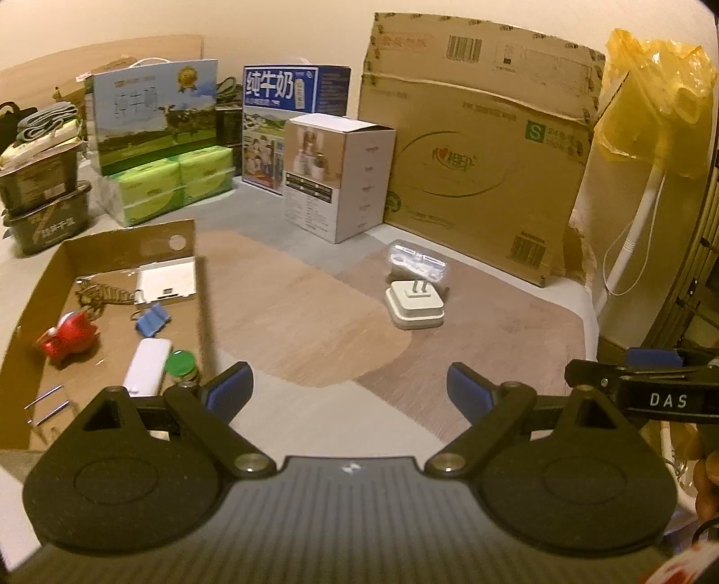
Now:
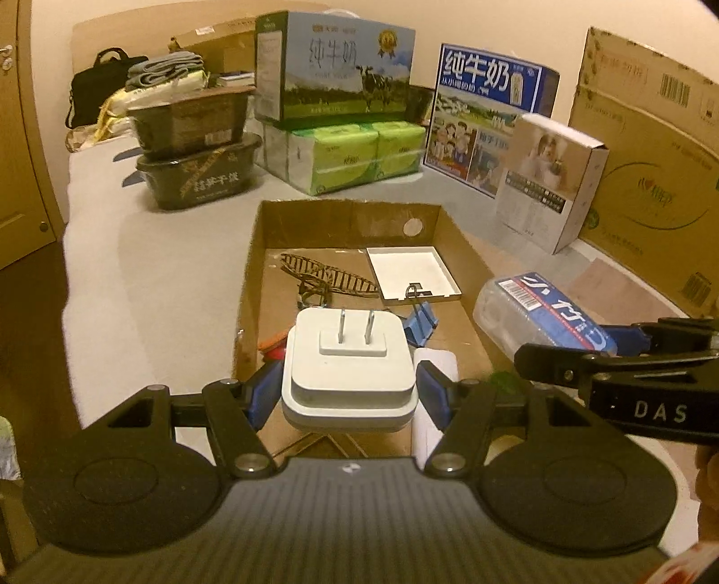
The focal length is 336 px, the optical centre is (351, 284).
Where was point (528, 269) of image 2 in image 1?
[296, 261]
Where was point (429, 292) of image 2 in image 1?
[176, 295]
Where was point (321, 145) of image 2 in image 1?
[124, 184]
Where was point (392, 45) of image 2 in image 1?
[192, 79]
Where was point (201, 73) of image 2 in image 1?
[75, 122]
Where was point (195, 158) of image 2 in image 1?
[38, 211]
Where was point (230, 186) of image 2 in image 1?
[69, 229]
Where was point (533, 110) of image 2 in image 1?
[314, 110]
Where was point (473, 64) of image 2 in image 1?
[266, 79]
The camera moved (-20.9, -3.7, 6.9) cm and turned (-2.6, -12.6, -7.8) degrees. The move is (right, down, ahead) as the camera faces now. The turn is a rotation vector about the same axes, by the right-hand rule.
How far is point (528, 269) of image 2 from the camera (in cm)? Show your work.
Match in image 1: (296, 261)
Lens distortion: too large to triangulate
Estimated depth ≈ 40.8 cm
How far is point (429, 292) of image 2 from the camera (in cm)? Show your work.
Match in image 1: (176, 295)
Lens distortion: too large to triangulate
Estimated depth ≈ 34.3 cm
